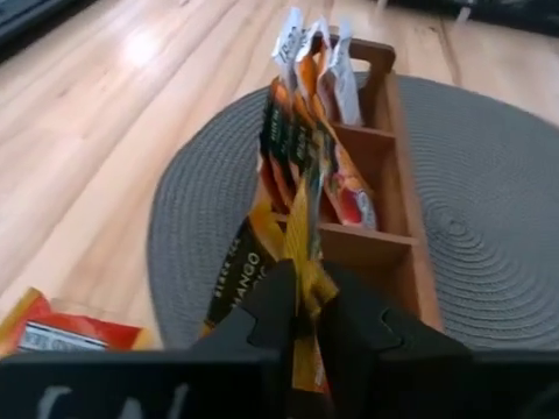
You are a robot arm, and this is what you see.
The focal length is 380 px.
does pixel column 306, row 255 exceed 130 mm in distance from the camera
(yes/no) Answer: no
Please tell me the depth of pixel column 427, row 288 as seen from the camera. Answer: From the look of it, pixel column 427, row 288 is 149 mm from the camera.
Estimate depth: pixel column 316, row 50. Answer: The distance from the camera to pixel column 316, row 50 is 217 mm.
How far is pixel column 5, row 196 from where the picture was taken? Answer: Relative to the camera, pixel column 5, row 196 sits at a depth of 213 mm.
